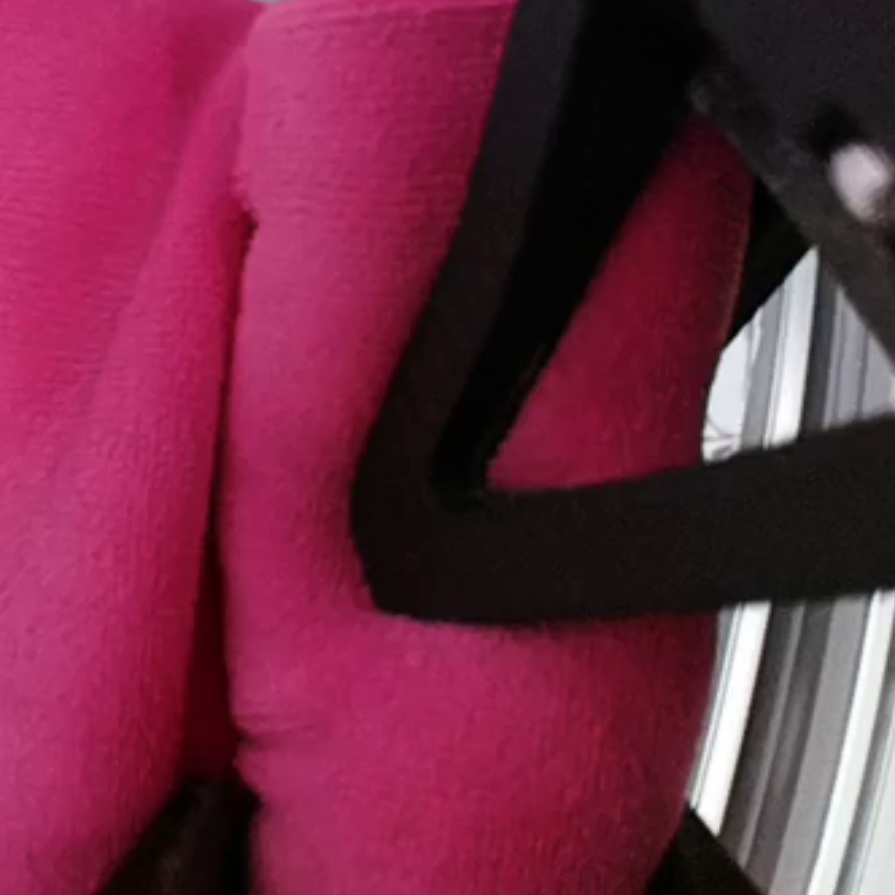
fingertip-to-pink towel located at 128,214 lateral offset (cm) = left: 3.3
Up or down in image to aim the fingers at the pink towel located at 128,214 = up
